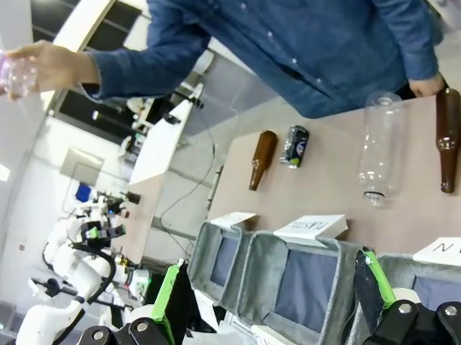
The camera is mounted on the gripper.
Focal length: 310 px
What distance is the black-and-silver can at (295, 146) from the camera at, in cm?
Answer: 82.9 centimetres
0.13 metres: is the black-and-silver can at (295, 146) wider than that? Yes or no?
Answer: no
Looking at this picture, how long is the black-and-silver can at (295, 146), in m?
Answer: 0.115 metres
